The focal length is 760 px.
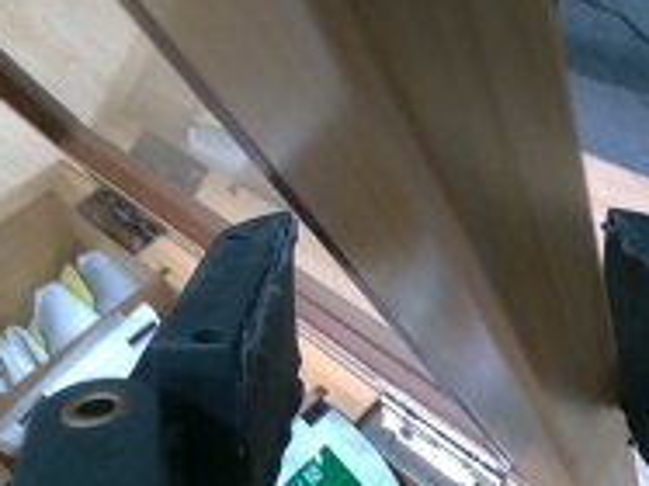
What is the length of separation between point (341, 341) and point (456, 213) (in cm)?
15.3

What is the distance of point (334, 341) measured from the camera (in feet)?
0.683

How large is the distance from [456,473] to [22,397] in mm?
124

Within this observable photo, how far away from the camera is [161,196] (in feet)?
0.819

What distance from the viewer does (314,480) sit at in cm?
19.2

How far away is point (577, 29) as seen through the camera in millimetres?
1521

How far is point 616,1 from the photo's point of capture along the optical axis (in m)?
1.559

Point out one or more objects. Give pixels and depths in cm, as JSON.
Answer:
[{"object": "metal hinge", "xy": [435, 439], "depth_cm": 18.6}]

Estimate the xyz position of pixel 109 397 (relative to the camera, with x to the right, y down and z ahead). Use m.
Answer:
(-0.018, 0.013, 0.066)

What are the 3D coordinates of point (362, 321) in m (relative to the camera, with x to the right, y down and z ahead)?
(0.011, 0.020, 0.200)

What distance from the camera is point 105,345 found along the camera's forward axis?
231mm

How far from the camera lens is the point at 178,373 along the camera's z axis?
0.068 m

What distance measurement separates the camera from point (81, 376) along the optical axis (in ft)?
0.745

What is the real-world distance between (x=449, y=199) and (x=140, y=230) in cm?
21.3
